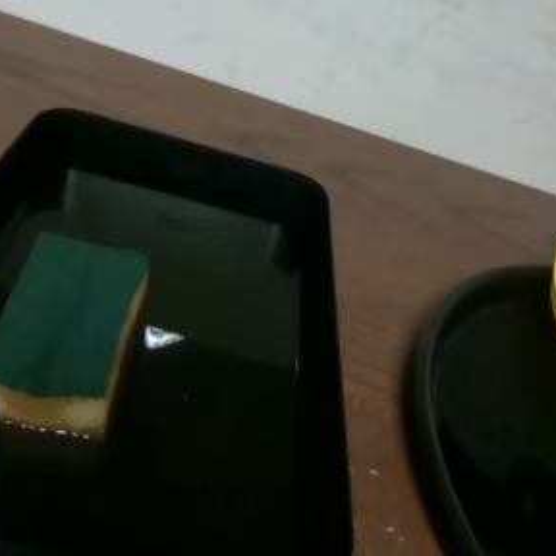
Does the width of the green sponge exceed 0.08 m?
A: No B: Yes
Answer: A
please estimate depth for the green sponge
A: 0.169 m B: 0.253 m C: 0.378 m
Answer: B
